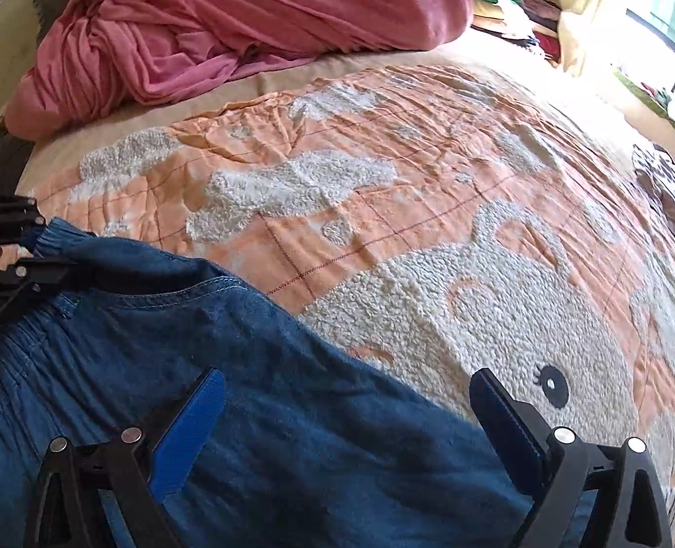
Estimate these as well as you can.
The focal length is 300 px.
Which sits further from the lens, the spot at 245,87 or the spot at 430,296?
The spot at 245,87.
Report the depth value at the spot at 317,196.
22.1 cm.
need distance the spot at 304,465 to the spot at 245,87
48.6 cm.
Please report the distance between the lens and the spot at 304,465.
10.9 cm.
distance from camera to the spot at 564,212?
24.8 cm.
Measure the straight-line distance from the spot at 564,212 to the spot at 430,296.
20.9 cm.
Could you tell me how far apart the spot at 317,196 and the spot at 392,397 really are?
15.2 cm.
